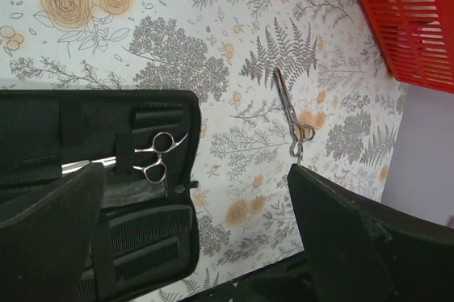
### Is it a move to the right to line the TCP up with the scissors at (307, 132)?
yep

### left or right to line up w/ the case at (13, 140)?
The answer is left.

### Is the gripper going to be short of the scissors at (307, 132) even after moving 5 inches in the direction it points?
yep

### How far is the case in front of your fingers, counting only the gripper's forward direction? No need to be exact.
About 3 inches along the axis.

